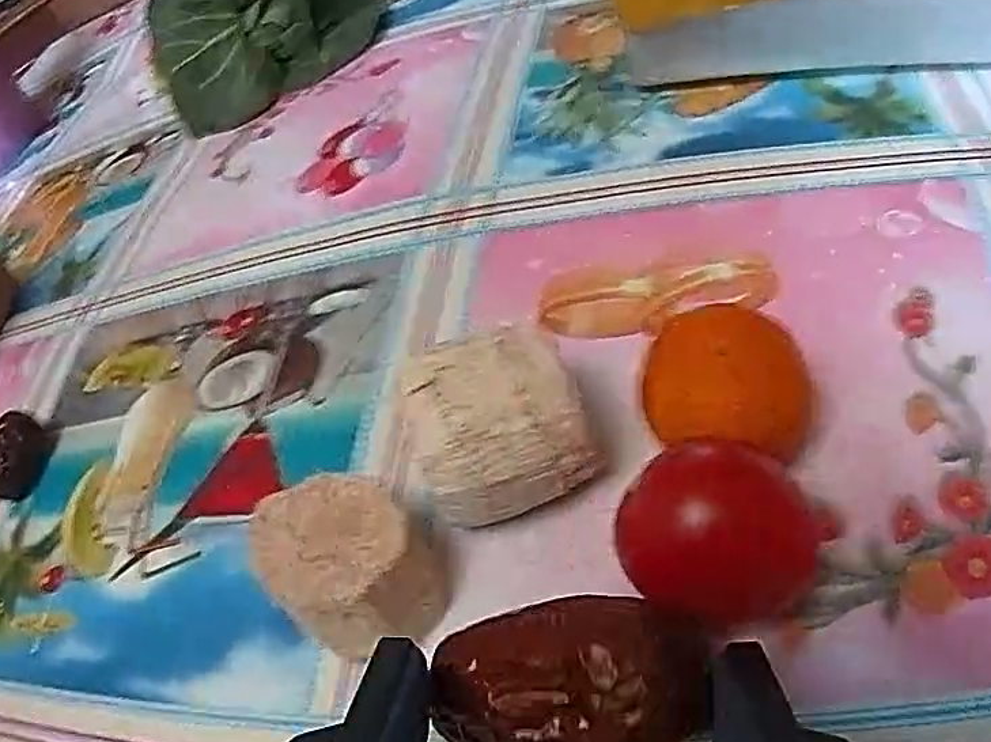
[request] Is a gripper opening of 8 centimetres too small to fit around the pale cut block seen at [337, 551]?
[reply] no
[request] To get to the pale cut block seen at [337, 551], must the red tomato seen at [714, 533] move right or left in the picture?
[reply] left
